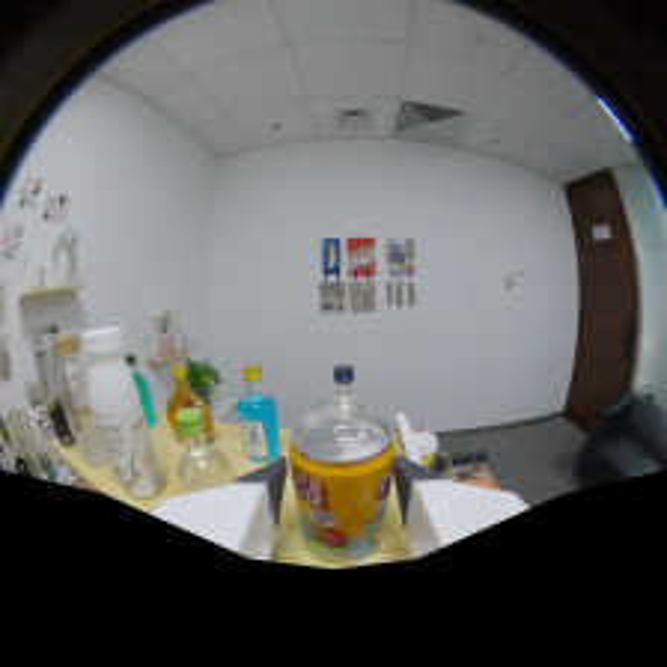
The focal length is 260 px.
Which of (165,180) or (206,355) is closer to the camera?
(165,180)

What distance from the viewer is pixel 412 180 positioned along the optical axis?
171.8 cm

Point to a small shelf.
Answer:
[49, 293]

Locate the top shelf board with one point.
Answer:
(93, 474)

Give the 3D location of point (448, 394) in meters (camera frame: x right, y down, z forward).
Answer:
(0.938, 0.486, 1.954)

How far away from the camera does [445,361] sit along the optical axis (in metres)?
1.916

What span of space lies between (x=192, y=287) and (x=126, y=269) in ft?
2.221

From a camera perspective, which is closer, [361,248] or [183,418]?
[183,418]

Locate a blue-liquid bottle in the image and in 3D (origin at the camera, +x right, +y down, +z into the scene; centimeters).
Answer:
[257,421], at (-7.1, 8.0, 22.7)

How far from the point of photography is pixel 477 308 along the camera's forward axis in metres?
1.833

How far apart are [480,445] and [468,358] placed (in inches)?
30.08

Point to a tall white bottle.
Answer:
(111, 406)

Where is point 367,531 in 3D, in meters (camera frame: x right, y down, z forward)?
(0.019, 0.109, 0.113)

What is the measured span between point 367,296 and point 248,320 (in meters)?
0.937

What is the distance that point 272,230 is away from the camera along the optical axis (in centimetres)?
185.6

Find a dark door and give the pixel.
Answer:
(611, 305)

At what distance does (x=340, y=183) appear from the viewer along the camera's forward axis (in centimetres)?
176.5

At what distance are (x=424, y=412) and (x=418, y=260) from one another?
1.212 m

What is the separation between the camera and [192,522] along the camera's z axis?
0.184ft

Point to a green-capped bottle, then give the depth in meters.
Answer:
(195, 448), 0.133 meters

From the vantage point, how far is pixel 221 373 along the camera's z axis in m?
2.056

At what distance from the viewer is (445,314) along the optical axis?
1.861 metres

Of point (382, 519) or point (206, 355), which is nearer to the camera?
point (382, 519)
